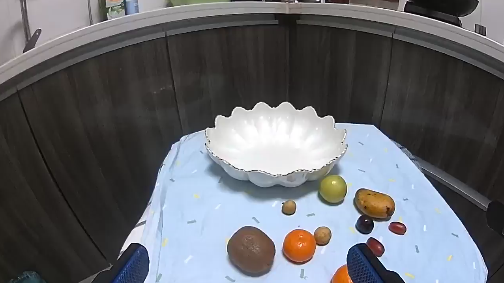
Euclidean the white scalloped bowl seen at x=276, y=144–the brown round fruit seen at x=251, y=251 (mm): 319
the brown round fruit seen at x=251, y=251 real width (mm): 63
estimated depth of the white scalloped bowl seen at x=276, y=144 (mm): 549
